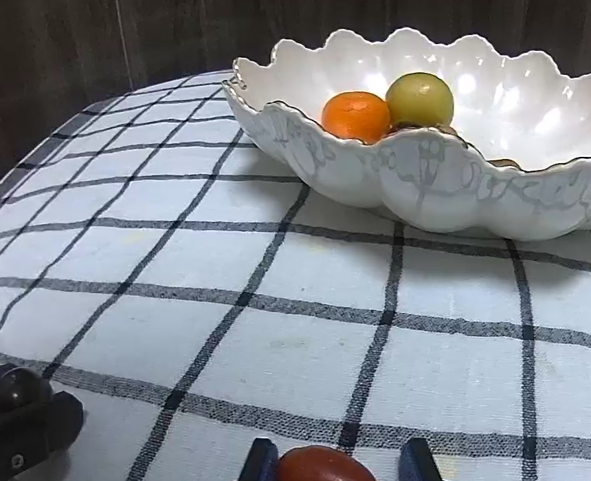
- Which of the spot at (129,243) or the spot at (417,397) is the shorter distance from the camera?
= spot at (417,397)
- Which of the spot at (422,263) or the spot at (534,365) is the shorter distance from the camera?
= spot at (534,365)
- Which of the spot at (551,153) or the spot at (209,403) is the shorter distance from the camera?
= spot at (209,403)
- Depth to the spot at (403,258), please. Give it in meters. Just the number.
= 0.196
- Estimate the distance that separates the spot at (129,243) and the spot at (417,397). Give it in meters. Just the number.
= 0.170
